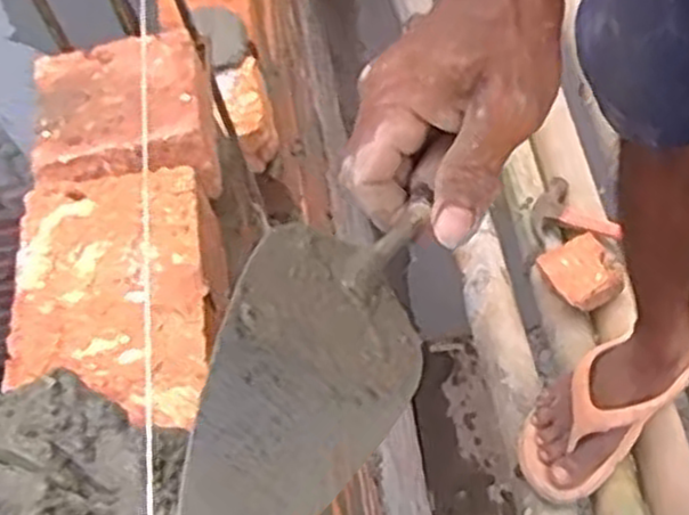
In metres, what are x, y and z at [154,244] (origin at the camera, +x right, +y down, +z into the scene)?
(-0.079, -0.004, 0.396)

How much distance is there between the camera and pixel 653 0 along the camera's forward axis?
522mm

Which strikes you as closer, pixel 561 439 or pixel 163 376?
pixel 163 376

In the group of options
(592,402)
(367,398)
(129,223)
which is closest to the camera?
(367,398)

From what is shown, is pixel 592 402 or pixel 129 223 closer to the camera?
pixel 129 223

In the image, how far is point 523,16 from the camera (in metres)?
0.370

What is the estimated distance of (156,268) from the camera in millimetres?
388

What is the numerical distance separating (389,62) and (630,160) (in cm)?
36.0

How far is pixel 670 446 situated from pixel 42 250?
0.705 meters

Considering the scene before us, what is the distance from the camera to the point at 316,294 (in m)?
0.359

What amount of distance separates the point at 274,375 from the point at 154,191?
13.4 centimetres

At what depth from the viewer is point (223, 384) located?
29.5 centimetres

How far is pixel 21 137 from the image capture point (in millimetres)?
2336

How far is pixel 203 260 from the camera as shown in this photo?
39.0 cm

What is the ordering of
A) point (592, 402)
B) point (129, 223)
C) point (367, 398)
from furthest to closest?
point (592, 402) → point (129, 223) → point (367, 398)

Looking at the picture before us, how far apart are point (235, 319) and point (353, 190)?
3.82 inches

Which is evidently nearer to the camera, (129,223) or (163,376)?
(163,376)

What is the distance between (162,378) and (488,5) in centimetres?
20.4

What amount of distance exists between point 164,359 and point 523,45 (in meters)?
0.196

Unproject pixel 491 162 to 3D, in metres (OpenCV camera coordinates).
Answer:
(0.064, -0.041, 0.368)

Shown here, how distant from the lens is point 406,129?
14.79 inches

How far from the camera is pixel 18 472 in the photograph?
32.2cm

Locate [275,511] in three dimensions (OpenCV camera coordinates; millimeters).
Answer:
(-22, 81, 274)
